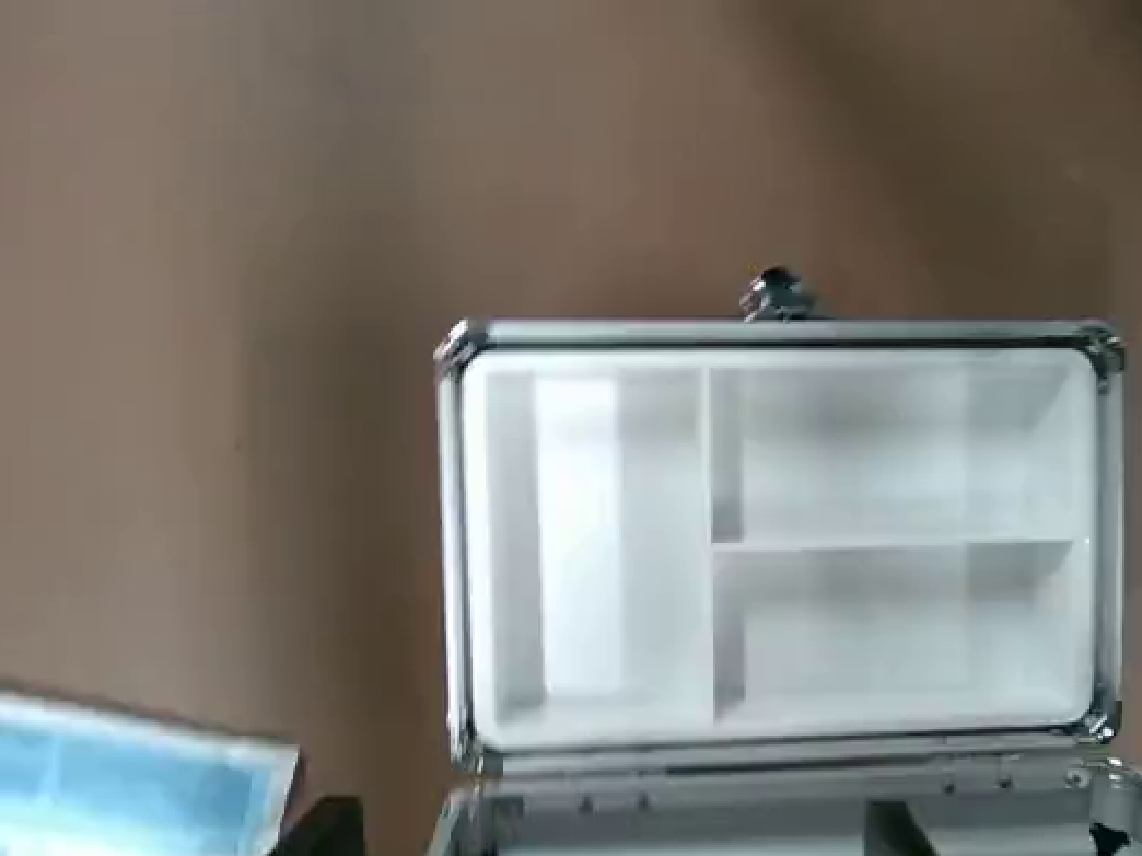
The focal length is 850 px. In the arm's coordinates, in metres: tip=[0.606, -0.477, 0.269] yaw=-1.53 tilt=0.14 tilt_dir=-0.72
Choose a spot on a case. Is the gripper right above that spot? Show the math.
Case: at (784, 563)
Where the gripper would land: (608, 651)
Gap right in the image ≈ 0.071 m
Gap up in the image ≈ 0.034 m
Image right, in the arm's axes = (cos(yaw), sin(yaw)) = (cos(-1.53), sin(-1.53)) = (0.041, -0.999)
Image up, in the arm's axes = (-sin(yaw), cos(yaw)) = (0.999, 0.041)
Move = gap right × image right + gap up × image up = 0.071 × (0.041, -0.999) + 0.034 × (0.999, 0.041) = (0.037, -0.070) m
New position = tip + move = (0.606, -0.477) + (0.037, -0.070) = (0.643, -0.547) m
Distance to move = √(0.037² + (-0.070)²) = 0.079 m
Lined up (within 0.02 m)? 0.079 ≥ 0.02, so no
